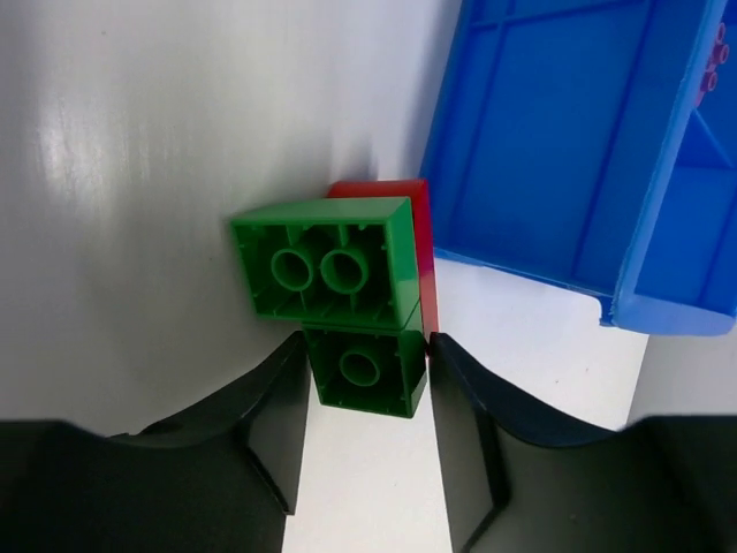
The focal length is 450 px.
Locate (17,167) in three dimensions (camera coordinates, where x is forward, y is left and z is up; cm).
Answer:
(9.4, 7.5, 2.4)

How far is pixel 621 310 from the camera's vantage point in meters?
0.125

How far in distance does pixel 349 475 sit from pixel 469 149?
14.0cm

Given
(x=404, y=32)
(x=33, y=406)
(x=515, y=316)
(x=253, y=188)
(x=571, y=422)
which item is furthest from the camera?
(x=515, y=316)

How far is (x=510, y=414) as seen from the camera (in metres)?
0.083

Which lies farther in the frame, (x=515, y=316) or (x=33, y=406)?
(x=515, y=316)

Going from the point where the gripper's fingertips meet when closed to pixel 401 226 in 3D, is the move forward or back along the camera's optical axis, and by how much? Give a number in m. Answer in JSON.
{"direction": "back", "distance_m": 0.028}

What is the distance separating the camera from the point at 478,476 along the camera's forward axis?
0.083 meters

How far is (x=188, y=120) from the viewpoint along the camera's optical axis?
11.4 centimetres

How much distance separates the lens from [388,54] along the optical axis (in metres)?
0.151

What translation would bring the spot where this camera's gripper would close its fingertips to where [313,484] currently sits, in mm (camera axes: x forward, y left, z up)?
(28, 22, -58)

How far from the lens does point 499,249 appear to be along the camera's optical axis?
0.514ft

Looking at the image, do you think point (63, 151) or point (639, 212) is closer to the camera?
point (63, 151)

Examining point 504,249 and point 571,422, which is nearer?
point 571,422

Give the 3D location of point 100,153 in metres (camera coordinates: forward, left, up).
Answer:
(0.103, 0.064, 0.030)

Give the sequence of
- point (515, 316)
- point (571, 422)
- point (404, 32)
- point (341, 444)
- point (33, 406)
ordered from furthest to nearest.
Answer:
point (515, 316) → point (341, 444) → point (404, 32) → point (33, 406) → point (571, 422)

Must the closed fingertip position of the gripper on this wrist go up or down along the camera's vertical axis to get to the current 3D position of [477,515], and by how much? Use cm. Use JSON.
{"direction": "down", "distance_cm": 2.2}

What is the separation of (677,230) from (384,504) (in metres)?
0.232

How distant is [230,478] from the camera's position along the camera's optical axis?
69 mm

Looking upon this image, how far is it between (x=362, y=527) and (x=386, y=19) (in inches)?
8.14

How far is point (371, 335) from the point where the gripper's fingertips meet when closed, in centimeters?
1.3

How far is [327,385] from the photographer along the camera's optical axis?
0.481 ft

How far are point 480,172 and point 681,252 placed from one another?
0.180 m

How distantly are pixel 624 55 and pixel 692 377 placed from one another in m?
0.458

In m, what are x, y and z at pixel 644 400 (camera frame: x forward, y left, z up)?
(0.501, -0.298, -0.132)

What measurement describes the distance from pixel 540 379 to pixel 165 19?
283 mm

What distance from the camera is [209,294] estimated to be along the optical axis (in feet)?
0.424
